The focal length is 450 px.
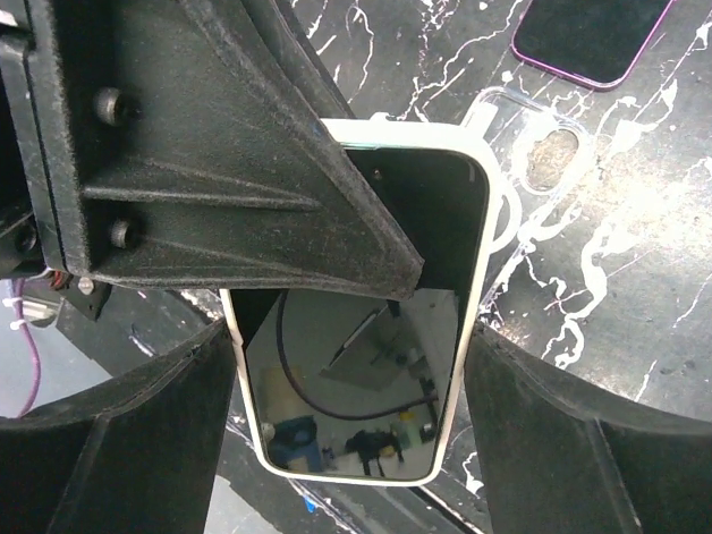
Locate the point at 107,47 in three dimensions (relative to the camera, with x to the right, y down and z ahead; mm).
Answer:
(-45, -40, 81)

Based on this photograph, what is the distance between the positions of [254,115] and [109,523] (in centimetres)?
7.7

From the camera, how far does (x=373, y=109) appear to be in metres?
0.321

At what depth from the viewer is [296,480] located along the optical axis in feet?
1.240

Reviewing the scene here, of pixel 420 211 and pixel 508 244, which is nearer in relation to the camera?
pixel 420 211

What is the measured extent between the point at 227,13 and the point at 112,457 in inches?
2.97

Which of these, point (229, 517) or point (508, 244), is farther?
point (229, 517)

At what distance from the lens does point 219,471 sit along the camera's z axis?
1.348 feet

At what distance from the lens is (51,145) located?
0.080 metres

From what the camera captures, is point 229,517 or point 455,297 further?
point 229,517

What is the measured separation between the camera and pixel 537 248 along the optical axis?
11.24 inches

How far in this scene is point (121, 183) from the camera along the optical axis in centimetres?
9.1

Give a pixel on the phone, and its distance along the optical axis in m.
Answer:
[355, 414], 0.156 m

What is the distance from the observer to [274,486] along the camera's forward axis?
387mm

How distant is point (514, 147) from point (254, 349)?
221mm

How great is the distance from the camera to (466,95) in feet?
0.966

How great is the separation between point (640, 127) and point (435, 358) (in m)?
0.215

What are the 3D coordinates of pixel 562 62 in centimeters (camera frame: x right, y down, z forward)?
(12.4, -12.3, 26.6)
